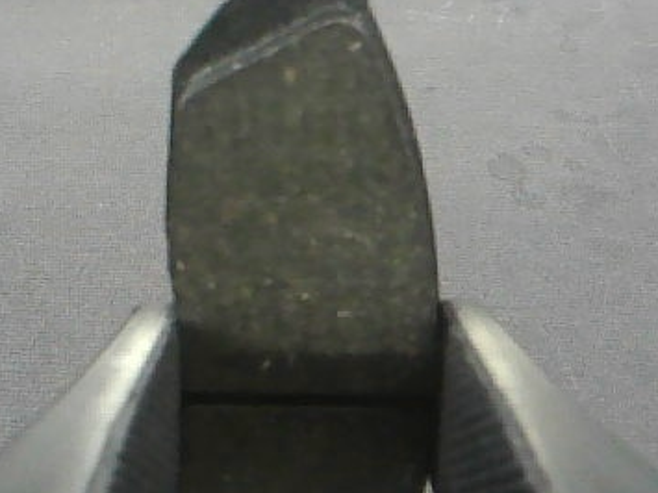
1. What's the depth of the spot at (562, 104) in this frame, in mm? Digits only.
531
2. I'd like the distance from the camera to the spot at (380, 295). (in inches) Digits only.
4.9
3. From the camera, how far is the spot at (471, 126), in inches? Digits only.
20.5
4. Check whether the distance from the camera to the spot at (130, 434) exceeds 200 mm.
no
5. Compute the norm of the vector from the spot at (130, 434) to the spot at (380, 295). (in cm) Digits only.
4.2
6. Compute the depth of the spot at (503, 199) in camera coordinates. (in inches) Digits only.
18.7
